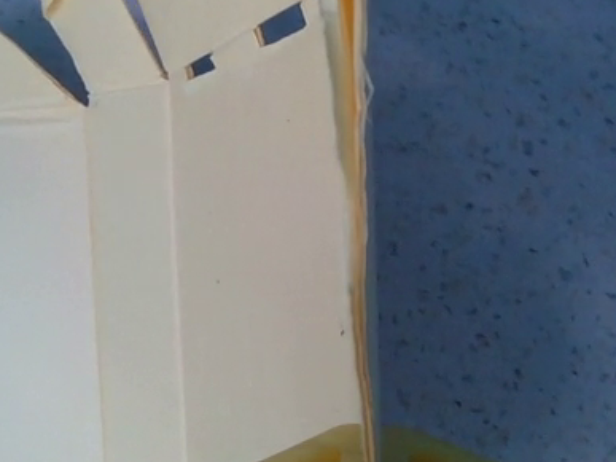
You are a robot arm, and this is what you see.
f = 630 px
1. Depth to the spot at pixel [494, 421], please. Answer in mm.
185 mm.
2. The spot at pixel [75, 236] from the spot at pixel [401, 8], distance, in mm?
131 mm.
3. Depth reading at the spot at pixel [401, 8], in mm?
201 mm.
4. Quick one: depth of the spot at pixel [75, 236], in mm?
214 mm.
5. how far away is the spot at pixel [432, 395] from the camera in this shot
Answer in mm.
190 mm.
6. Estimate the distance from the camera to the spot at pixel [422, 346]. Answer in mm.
192 mm.
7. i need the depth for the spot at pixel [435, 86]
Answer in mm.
196 mm.
